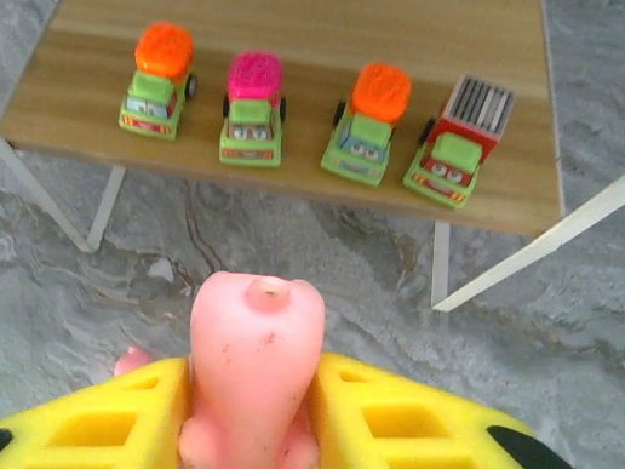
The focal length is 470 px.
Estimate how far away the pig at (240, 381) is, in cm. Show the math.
Real size ≈ 2.1 cm
Opposite edges: (190, 379), (309, 385)
Size in the image = sqrt((309 - 190)^2 + (385 - 379)^2) = 119 px
Distance = focal length * real size / size in the image = 470 * 2.1 / 119 = 8.3 cm
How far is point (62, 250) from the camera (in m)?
0.39
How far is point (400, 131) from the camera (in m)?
0.24
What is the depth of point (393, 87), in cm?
21.4
